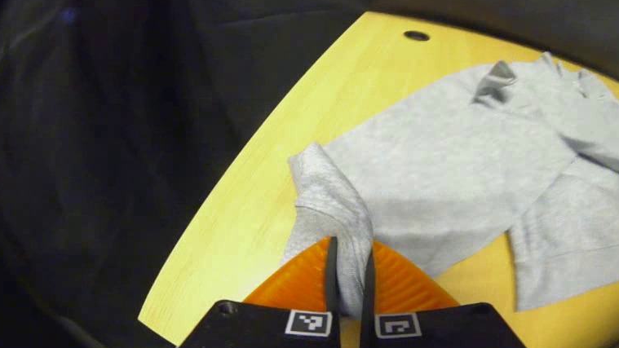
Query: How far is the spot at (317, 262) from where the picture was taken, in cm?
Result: About 11.0 centimeters.
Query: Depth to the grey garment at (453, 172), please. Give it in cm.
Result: Roughly 19.8 centimeters from the viewpoint.
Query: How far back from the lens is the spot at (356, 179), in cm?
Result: Roughly 21.2 centimeters.
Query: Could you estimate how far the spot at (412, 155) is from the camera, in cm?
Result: Depth: 22.1 centimeters.
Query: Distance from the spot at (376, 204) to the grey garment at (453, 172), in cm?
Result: Straight line: 7.7 centimeters.
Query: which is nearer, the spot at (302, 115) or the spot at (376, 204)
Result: I'd say the spot at (376, 204).
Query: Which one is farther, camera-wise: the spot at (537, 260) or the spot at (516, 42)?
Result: I think the spot at (516, 42).
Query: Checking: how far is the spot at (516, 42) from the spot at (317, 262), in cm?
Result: Close to 65.5 centimeters.
